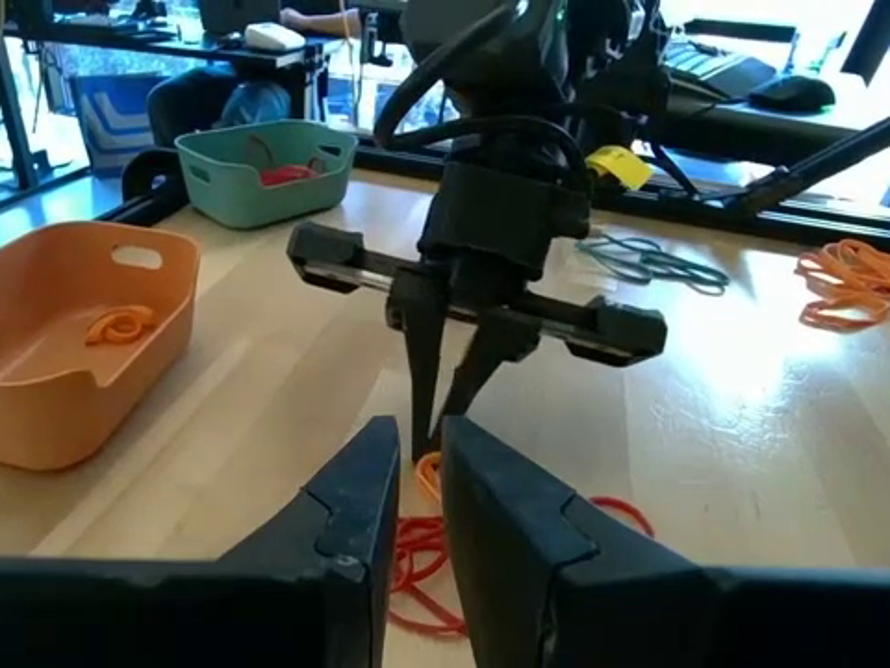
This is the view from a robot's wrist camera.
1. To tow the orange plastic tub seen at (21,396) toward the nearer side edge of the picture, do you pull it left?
yes
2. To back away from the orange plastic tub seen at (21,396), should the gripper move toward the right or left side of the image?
right
